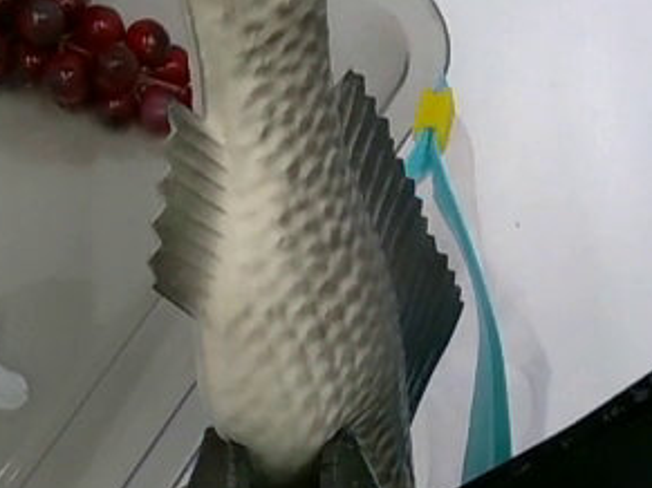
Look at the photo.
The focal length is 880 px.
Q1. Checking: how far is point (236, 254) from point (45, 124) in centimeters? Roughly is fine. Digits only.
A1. 31

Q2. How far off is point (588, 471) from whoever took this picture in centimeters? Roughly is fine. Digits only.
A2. 15

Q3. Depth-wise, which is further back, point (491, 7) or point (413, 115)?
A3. point (491, 7)

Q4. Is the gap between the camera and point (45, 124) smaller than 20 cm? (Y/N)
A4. N

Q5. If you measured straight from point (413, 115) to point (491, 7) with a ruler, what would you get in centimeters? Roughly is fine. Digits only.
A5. 17

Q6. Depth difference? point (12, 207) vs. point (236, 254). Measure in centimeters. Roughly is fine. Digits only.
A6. 26

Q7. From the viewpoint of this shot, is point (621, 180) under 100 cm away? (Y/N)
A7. Y

